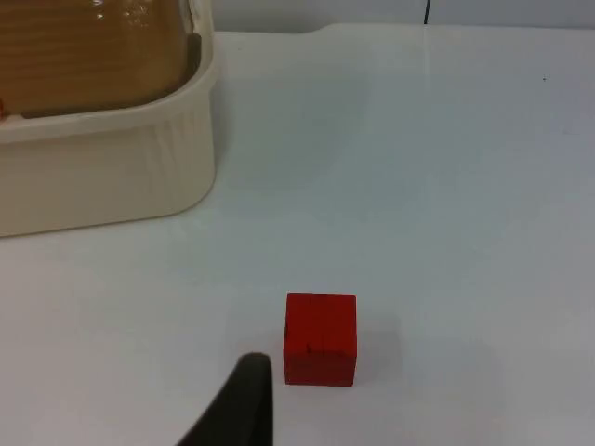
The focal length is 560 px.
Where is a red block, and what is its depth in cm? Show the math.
Position in the image: (321, 332)
Opposite edges: (319, 385), (322, 295)
Apparent size = sqrt((322 - 319)^2 + (385 - 295)^2) = 90 px
Real size: about 6.6 cm
Depth = focal length * real size / apparent size = 560 * 6.6 / 90 = 41.1 cm
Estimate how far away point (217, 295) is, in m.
0.466
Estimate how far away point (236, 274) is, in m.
0.480
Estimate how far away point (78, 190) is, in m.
0.468
